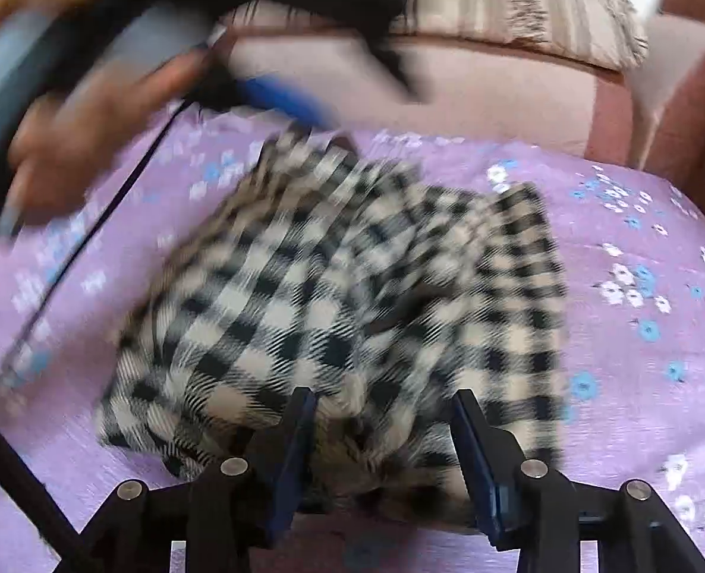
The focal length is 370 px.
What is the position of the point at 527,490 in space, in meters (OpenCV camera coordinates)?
(0.038, 0.045, 0.065)

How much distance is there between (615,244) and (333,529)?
378 mm

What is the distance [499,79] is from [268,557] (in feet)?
2.068

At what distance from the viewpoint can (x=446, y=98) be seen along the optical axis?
20.06 inches

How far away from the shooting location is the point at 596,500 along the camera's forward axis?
2.35 inches

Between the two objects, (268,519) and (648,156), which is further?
(648,156)

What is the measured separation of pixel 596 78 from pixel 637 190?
20.7 cm

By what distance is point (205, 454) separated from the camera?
0.161m

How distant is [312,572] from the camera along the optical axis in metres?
0.140

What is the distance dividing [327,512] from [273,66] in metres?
0.628

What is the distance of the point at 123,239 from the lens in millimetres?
363

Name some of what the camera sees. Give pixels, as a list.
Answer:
- black cable (86, 244)

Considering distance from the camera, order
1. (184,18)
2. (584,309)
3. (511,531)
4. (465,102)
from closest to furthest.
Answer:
1. (511,531)
2. (184,18)
3. (584,309)
4. (465,102)

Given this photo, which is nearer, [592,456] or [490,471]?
[490,471]

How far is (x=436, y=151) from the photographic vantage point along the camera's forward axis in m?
0.483

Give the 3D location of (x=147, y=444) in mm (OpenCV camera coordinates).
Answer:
(-115, 85, 166)

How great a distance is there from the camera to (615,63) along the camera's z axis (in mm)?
403

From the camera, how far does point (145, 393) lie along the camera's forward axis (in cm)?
17.4
